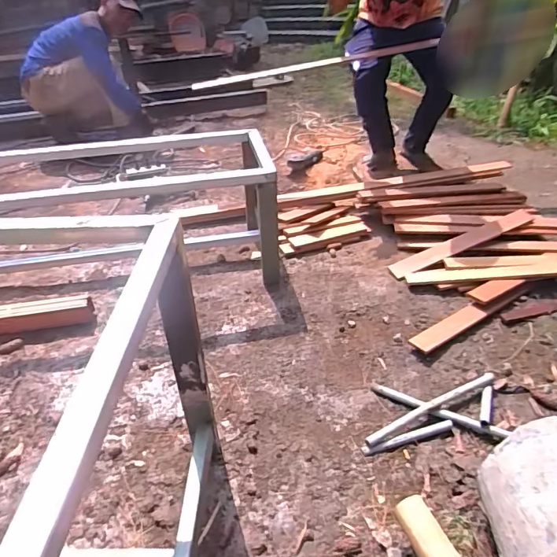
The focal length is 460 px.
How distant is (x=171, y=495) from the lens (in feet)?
3.234

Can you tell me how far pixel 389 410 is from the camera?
45.38 inches

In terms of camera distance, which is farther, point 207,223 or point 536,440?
point 207,223

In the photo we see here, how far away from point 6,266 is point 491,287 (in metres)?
1.611

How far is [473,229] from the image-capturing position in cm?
169.3

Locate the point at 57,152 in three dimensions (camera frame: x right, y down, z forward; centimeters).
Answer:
(-72.8, -41.5, 152.6)

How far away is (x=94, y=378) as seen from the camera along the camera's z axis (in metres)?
0.478

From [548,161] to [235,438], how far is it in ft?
7.107

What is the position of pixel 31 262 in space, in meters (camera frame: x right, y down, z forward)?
(-0.856, -0.056, 1.612)

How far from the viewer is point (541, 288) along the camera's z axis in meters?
1.511

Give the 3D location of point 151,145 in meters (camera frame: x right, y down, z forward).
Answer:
(-0.442, -0.461, 1.614)

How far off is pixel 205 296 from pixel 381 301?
22.35 inches

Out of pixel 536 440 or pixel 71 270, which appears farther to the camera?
pixel 71 270

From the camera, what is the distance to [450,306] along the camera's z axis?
1.437m

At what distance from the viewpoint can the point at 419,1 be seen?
6.437 ft

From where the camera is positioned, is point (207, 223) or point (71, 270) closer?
point (71, 270)

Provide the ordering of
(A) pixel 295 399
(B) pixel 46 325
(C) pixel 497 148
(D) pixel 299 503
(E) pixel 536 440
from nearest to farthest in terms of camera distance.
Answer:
(E) pixel 536 440, (D) pixel 299 503, (A) pixel 295 399, (B) pixel 46 325, (C) pixel 497 148

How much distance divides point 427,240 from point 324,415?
2.810ft

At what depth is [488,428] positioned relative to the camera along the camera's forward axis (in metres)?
1.080

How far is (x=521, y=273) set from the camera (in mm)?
1497

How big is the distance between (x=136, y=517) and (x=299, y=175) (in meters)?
1.674

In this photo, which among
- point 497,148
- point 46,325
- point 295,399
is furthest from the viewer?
point 497,148

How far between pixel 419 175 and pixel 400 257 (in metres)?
0.584
